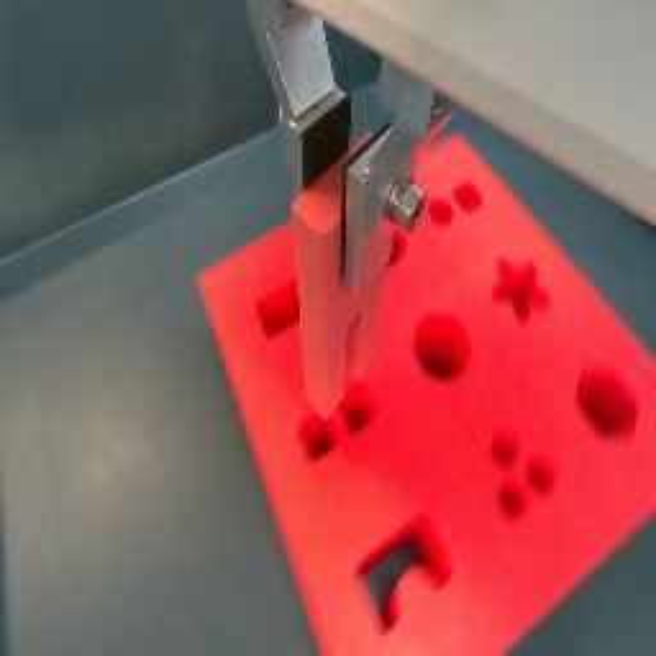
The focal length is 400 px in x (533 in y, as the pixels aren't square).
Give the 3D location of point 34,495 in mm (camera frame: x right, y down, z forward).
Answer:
(-191, 84, 264)

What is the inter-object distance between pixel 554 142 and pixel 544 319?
21.3 cm

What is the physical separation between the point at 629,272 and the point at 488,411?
0.201m

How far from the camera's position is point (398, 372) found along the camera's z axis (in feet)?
0.785

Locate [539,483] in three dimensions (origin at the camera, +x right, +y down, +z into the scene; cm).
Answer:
(12.1, 6.5, 22.0)

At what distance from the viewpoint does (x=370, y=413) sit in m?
0.239

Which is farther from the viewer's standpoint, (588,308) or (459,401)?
(588,308)

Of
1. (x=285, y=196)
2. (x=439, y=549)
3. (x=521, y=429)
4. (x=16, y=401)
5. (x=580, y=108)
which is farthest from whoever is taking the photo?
(x=285, y=196)

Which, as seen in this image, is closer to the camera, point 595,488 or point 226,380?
point 595,488

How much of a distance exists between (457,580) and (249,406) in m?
0.129

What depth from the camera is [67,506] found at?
0.261 metres

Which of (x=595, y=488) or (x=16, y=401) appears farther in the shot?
(x=16, y=401)

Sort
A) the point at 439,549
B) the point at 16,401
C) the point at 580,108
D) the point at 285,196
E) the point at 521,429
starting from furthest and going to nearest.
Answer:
the point at 285,196, the point at 16,401, the point at 521,429, the point at 439,549, the point at 580,108

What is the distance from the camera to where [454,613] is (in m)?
0.187

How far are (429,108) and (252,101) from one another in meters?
0.337

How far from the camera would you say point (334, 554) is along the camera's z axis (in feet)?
0.655

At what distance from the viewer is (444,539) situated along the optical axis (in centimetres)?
20.1

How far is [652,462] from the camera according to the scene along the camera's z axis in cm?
21.4

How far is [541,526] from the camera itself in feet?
0.662

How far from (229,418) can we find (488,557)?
0.175m

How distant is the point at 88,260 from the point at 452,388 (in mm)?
311

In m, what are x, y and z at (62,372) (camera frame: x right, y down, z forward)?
(-0.196, 0.026, 0.302)

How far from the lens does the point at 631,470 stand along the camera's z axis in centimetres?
21.2
